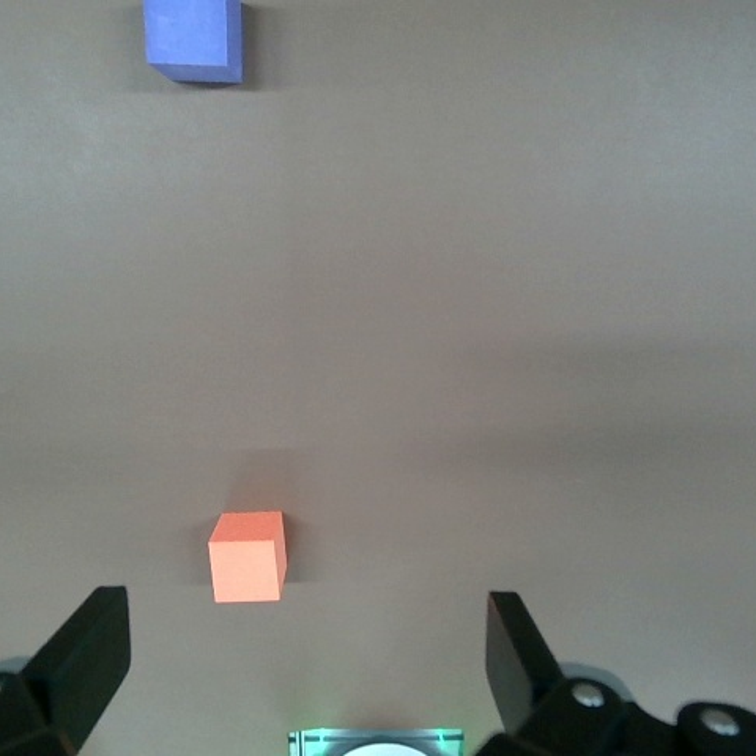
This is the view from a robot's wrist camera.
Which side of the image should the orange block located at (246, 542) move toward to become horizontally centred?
right
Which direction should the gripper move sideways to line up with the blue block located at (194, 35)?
left
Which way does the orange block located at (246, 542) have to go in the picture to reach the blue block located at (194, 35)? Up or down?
up
